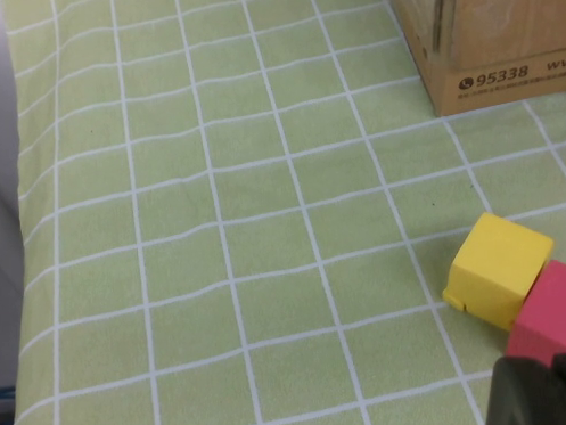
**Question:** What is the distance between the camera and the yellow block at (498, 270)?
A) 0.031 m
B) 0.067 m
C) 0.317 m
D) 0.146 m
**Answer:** C)

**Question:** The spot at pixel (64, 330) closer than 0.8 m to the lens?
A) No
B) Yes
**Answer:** B)

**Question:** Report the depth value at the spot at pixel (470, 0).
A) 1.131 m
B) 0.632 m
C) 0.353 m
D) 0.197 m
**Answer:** C)

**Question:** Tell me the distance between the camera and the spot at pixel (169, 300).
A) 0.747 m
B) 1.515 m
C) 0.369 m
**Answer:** C)

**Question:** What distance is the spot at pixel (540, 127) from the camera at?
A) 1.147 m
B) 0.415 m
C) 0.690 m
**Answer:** B)

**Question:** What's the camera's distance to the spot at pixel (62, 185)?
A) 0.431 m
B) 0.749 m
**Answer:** A)

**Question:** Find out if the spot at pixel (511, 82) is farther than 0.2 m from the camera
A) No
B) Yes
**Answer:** B)

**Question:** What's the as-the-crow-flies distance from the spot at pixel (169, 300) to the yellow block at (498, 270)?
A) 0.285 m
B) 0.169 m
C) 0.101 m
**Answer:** B)

